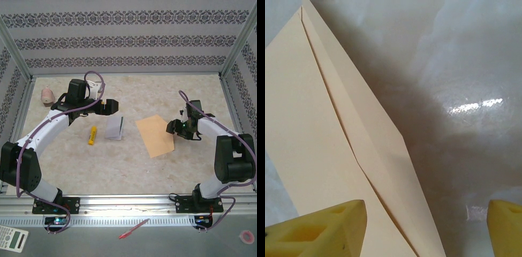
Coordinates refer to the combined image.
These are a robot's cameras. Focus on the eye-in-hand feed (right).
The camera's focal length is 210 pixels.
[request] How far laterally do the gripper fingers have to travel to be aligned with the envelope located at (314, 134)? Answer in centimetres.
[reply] 8.5 cm to the left
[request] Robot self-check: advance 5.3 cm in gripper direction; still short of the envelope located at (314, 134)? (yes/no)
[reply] yes
